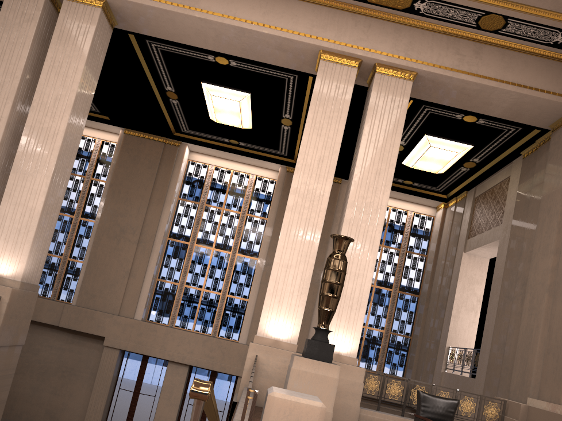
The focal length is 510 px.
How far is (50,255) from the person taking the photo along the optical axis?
15822 millimetres

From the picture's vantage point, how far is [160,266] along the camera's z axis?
15.9 metres

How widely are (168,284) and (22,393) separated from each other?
5305mm

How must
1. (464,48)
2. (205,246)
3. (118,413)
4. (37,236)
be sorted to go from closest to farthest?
(37,236), (464,48), (118,413), (205,246)

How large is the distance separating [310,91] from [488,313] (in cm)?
627

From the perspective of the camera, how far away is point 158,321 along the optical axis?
15480mm

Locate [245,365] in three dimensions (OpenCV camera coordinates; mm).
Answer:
(-572, 2499, 7956)

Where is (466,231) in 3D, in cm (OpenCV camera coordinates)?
(508, 59, 1389)

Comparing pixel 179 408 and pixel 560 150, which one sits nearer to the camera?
pixel 560 150

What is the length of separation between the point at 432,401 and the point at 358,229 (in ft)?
10.2

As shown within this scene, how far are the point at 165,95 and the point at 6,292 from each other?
6989 mm

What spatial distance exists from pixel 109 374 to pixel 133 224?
4500mm

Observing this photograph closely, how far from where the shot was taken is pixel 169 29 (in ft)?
33.1

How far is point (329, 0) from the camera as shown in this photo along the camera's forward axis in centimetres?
961

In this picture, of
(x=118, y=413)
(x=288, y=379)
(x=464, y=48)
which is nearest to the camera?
(x=288, y=379)

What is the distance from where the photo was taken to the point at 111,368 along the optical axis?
14.2 m

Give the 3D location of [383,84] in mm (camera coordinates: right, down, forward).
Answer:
(1862, -2272, 9510)

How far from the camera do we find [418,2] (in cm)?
916

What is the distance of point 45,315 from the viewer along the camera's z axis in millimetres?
14511

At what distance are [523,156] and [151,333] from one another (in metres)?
10.7

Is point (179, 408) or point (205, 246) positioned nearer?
point (179, 408)

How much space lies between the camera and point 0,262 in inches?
334
